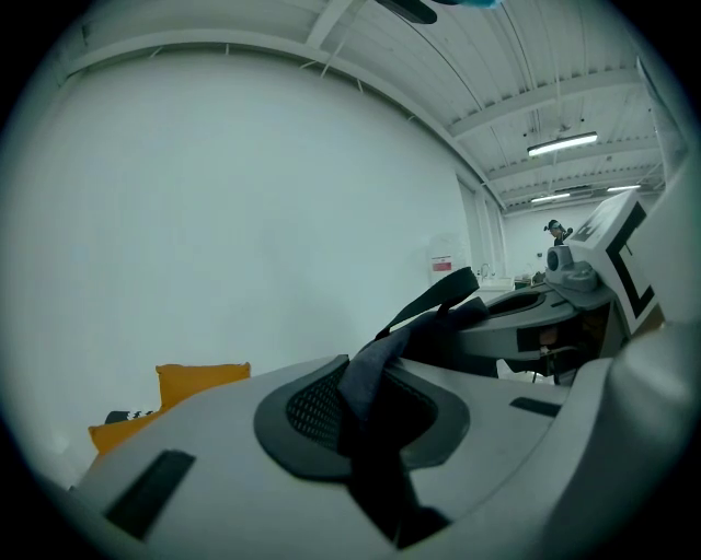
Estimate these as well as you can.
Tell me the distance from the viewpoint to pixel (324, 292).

Around 2.6 ft.

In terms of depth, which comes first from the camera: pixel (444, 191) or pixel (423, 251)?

Pixel (423, 251).

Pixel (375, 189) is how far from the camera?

Around 3.4 ft.

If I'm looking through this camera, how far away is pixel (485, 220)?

Around 9.5 ft.

